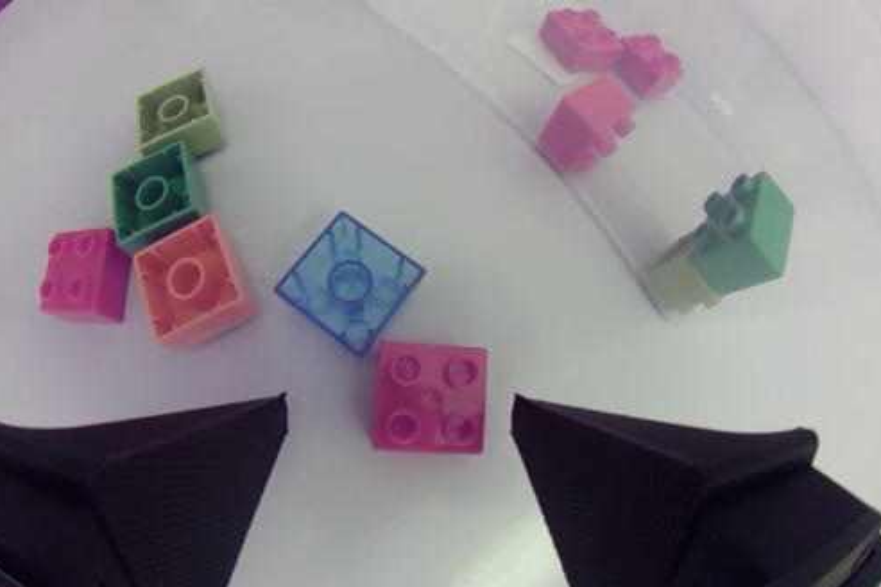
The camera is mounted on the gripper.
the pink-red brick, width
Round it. 3 cm
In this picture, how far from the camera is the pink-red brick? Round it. 11 cm
